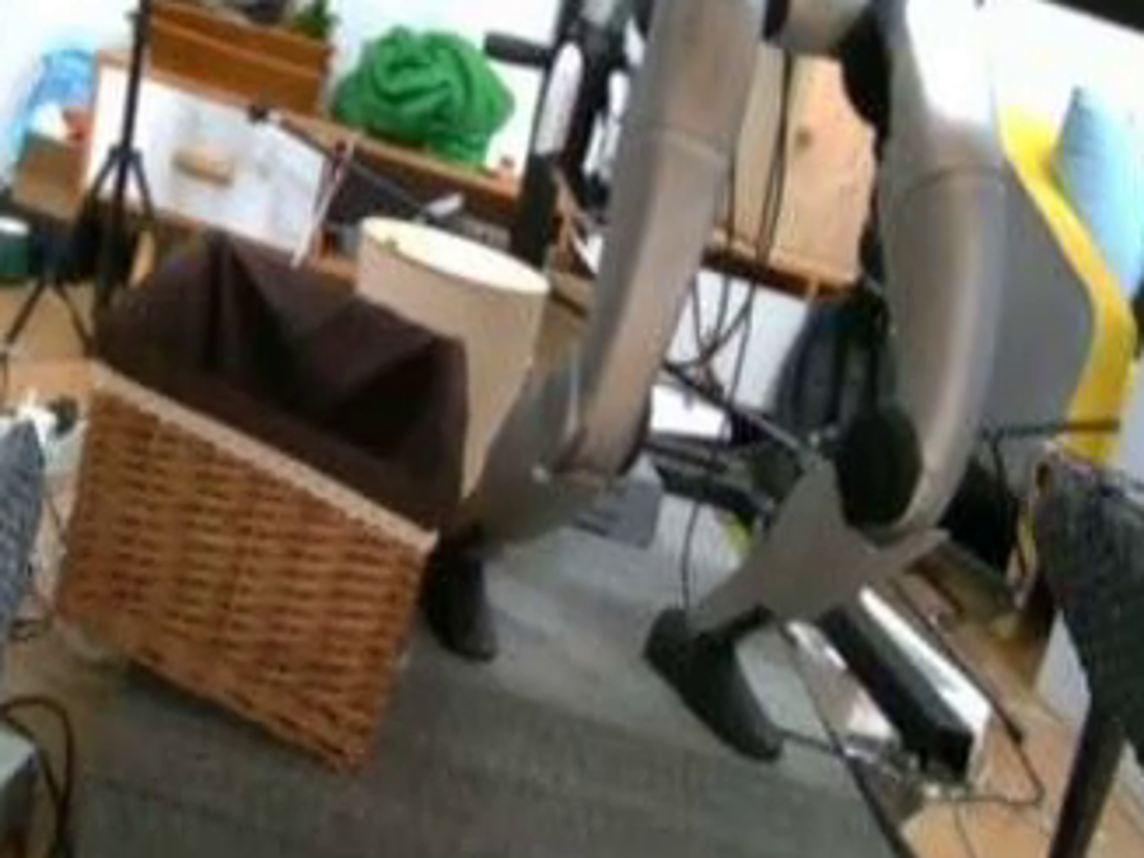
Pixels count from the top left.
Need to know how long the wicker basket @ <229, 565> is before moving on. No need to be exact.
~11 inches
